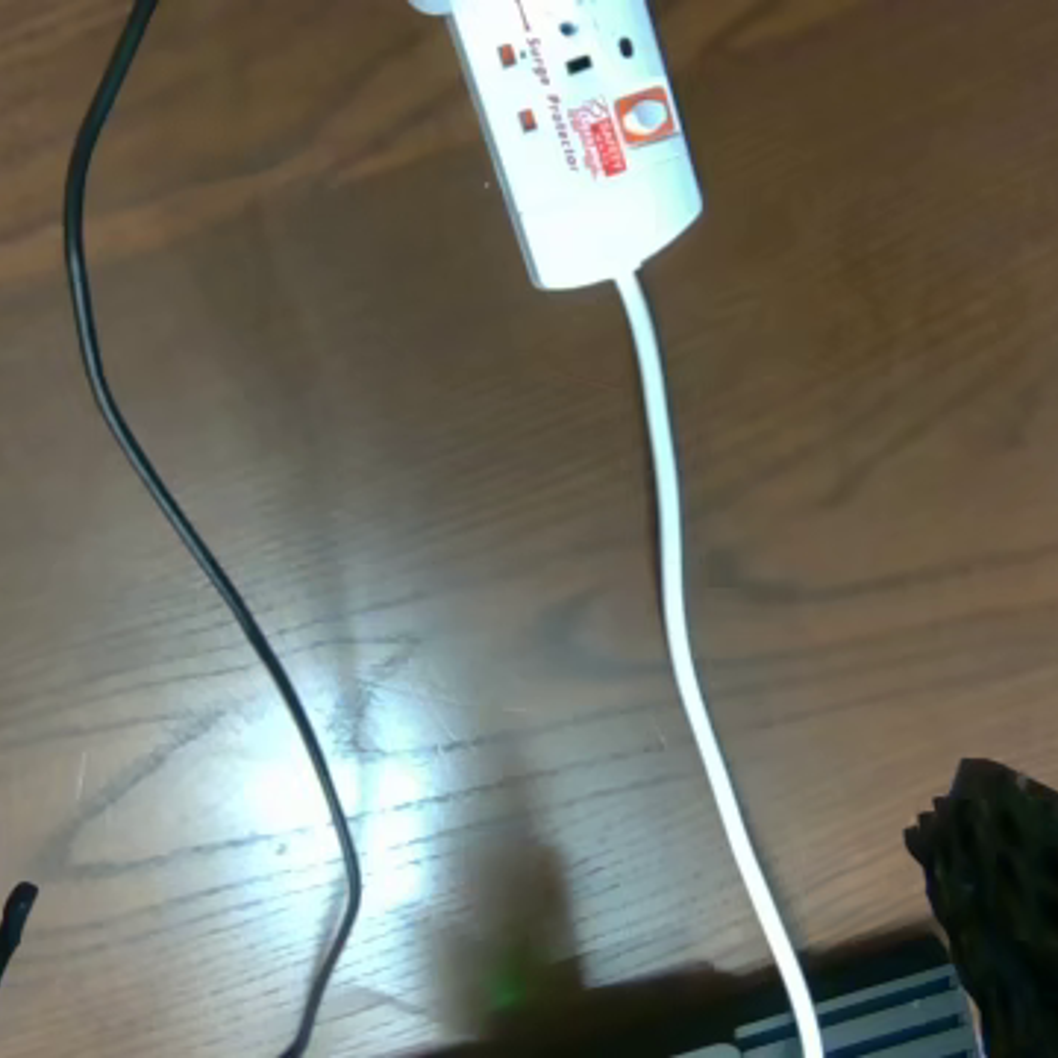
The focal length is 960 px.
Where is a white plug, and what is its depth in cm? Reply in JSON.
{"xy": [565, 69], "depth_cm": 32.5}
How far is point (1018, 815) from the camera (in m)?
0.079
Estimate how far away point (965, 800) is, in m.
0.085
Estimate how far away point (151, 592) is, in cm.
38.6
